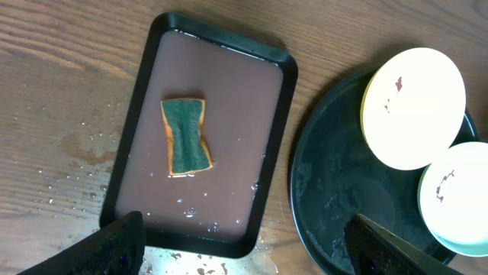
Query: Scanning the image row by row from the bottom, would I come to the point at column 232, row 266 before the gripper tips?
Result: Yes.
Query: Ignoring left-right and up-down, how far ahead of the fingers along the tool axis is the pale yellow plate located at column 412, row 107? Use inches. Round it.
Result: I'd say 12 in.
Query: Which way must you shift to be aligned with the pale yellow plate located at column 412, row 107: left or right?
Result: I'd say right.
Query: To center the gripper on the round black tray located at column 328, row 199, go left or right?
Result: Right!
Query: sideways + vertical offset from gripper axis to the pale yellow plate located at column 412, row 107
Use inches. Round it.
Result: The gripper should go 11 in right and 2 in down.
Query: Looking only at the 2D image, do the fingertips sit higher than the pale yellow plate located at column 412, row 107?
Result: No.
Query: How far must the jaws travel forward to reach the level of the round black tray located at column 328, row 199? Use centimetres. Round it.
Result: 23 cm in the pointing direction.
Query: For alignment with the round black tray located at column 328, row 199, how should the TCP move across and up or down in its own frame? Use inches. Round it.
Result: The in-plane displacement from the gripper axis to the round black tray located at column 328, row 199 amounts to 5 in right and 7 in down.
